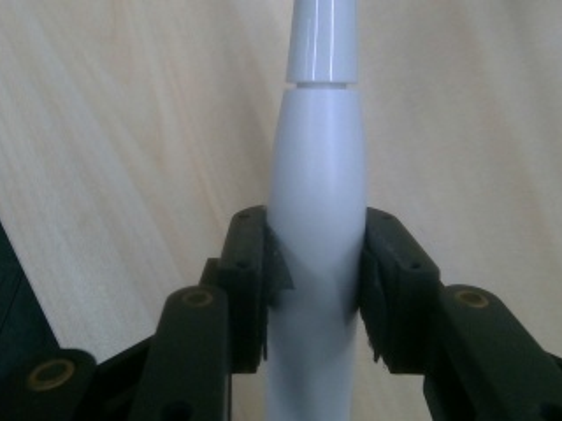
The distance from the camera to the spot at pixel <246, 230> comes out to 8.8 cm.
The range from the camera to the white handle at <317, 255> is 8.6 cm.
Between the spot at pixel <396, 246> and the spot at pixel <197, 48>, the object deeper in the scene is the spot at pixel <197, 48>.
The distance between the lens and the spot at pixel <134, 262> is 14.5 cm.
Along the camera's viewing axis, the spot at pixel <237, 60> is 14.2 cm out.
